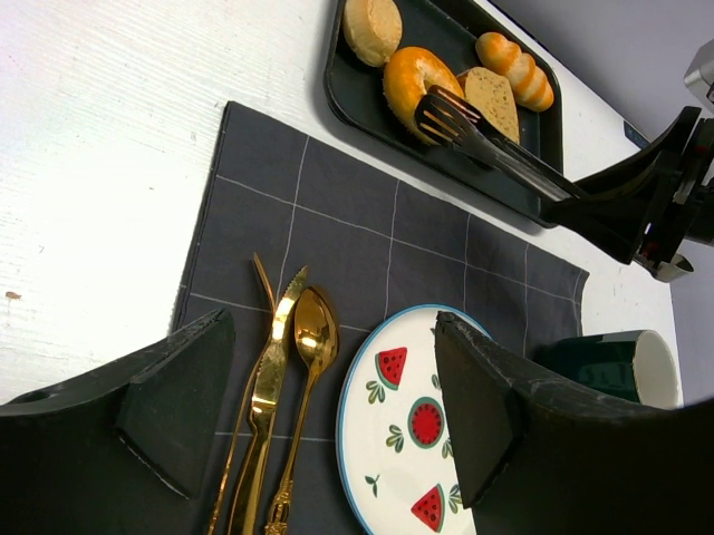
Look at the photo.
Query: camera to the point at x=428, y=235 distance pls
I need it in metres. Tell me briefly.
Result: Estimated at 0.423 m.
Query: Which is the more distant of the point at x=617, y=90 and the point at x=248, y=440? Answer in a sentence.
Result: The point at x=617, y=90 lies farther out.
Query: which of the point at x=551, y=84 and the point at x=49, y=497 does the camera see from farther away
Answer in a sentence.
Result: The farther one is the point at x=551, y=84.
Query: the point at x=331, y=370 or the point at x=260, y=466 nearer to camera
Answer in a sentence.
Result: The point at x=260, y=466 is closer to the camera.
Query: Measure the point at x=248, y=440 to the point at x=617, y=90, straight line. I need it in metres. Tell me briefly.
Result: 0.780 m or so.
